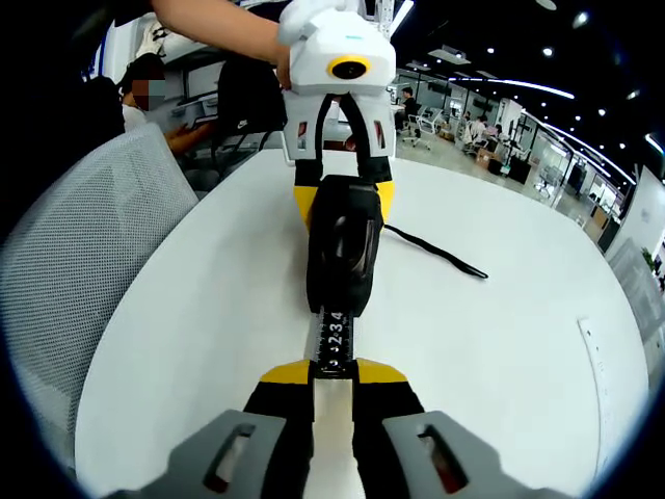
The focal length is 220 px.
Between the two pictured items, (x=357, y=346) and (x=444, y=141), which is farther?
(x=444, y=141)

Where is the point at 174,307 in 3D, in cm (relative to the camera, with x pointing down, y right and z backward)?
(4.7, -14.5, -15.4)

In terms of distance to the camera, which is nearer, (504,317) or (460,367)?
(460,367)

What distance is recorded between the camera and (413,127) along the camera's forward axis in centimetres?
366.2

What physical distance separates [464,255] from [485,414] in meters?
0.18

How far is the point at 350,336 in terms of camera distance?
12.7 centimetres

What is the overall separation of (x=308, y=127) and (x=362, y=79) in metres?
0.06

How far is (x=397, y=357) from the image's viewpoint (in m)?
0.14

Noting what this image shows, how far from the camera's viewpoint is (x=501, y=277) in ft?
0.69

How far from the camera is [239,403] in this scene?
0.358 ft

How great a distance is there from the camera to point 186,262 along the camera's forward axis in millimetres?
194

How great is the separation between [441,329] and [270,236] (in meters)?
0.19

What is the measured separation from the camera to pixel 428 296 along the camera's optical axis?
0.19 meters

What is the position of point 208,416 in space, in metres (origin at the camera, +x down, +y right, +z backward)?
(0.106, -0.084, -0.097)

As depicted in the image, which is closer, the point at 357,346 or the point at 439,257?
the point at 357,346

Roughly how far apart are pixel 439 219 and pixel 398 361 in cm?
21.7

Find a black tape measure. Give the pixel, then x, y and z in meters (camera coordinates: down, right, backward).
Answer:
(347, 240), at (-0.009, 0.007, -0.137)

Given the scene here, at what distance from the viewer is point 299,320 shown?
16.2 centimetres
